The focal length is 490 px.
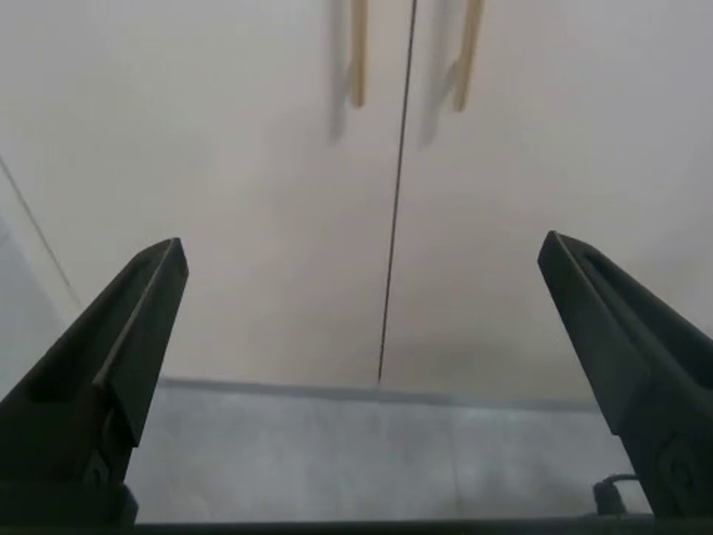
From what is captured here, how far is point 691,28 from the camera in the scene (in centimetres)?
36.2

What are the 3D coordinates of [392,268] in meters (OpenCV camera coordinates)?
(0.038, 0.001, 0.533)

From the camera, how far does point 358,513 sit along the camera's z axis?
2.277 feet

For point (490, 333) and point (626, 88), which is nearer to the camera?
point (626, 88)

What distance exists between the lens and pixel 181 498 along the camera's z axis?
678 millimetres

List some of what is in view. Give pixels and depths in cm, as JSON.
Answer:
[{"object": "grey floor", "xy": [376, 461], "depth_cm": 74.7}]

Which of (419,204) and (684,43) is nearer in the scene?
(684,43)

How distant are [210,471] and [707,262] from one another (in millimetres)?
697

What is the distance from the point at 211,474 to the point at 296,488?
0.426ft

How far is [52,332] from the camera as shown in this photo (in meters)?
0.603

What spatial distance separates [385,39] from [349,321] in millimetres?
337

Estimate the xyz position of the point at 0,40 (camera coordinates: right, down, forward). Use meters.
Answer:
(-0.274, -0.175, 0.354)

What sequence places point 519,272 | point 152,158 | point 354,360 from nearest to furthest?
point 152,158 → point 519,272 → point 354,360

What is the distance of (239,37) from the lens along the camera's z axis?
1.172 ft

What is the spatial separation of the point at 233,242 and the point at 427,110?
23.7 centimetres

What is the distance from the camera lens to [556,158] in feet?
1.431

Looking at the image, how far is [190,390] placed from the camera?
815mm

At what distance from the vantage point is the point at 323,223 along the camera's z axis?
19.17 inches
